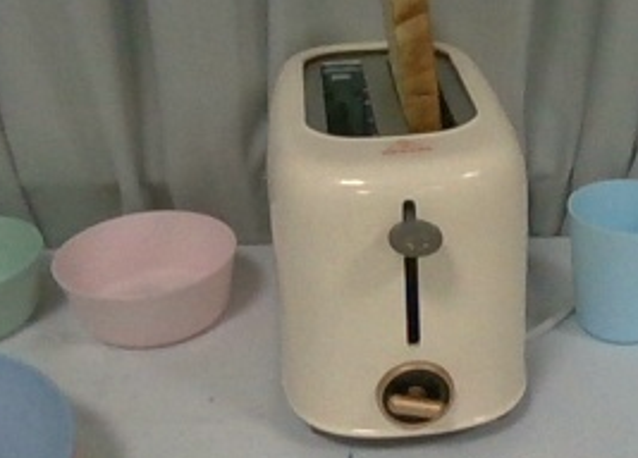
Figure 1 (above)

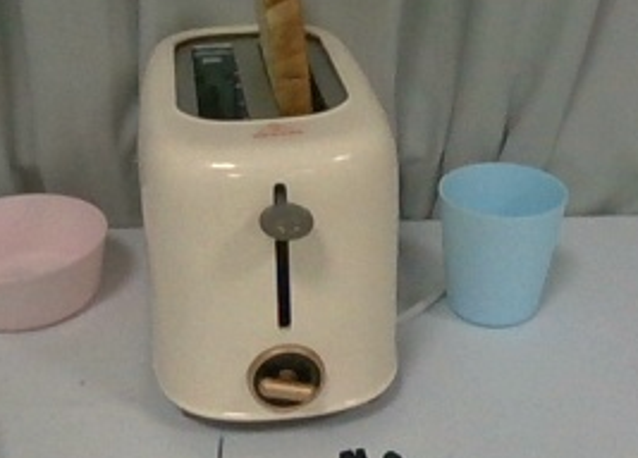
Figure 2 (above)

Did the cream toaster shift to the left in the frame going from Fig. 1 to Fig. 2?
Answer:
Yes
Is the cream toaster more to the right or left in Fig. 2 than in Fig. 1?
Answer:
Left
